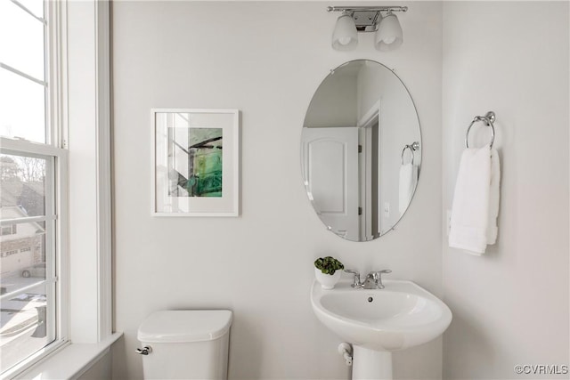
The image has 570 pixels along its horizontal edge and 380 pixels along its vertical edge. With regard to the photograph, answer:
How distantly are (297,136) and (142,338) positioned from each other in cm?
114

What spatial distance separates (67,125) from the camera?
1.39 m

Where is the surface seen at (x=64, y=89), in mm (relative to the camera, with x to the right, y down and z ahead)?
(-1024, -468, 1389)

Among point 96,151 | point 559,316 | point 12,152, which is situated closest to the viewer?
point 559,316

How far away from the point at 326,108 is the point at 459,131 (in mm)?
627

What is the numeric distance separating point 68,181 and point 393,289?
5.30 feet

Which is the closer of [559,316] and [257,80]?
[559,316]

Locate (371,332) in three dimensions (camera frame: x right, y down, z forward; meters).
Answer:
(0.30, 0.50, 1.05)

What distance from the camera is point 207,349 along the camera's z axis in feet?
4.22

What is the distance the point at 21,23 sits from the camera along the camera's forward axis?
1.22 metres

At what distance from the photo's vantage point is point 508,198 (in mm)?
1085

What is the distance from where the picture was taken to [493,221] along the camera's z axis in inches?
43.7

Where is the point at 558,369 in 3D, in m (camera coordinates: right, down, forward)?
(0.83, 0.54, 0.90)

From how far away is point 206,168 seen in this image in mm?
1493

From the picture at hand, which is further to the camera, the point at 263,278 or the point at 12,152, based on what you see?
the point at 263,278

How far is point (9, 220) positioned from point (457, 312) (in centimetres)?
193

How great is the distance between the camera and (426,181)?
1.53m

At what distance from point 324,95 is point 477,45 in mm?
671

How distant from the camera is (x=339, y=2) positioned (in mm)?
1502

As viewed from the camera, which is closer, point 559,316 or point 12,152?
point 559,316

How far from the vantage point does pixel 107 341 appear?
144cm

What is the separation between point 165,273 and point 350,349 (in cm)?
99

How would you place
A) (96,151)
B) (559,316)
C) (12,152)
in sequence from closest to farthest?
(559,316) → (12,152) → (96,151)
